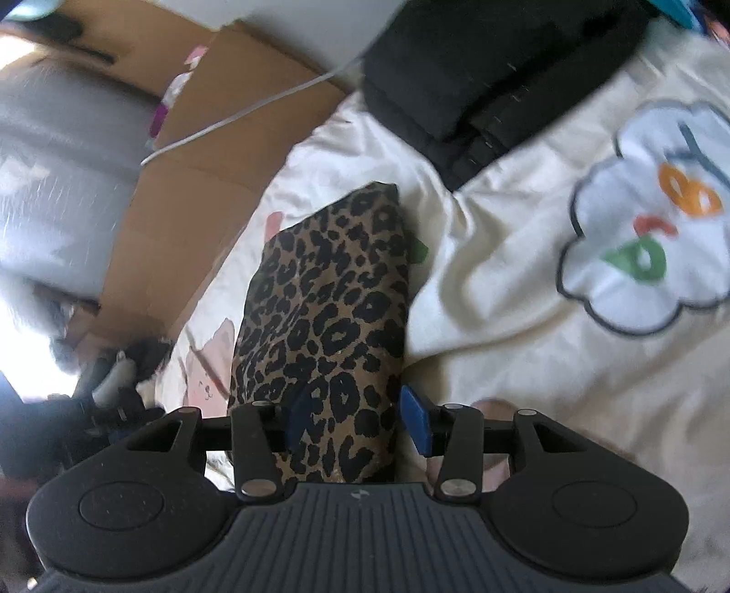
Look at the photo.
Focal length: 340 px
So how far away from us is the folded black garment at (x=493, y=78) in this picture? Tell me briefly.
Looks like 0.176 m.

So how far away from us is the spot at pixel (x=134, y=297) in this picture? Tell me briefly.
Looks like 0.701 m.

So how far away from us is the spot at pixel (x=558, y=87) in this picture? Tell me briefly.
Looks like 0.158 m.

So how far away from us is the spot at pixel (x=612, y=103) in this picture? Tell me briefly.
Looks like 0.141 m.

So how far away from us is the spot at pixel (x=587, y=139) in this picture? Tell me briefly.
Looks like 0.157 m.

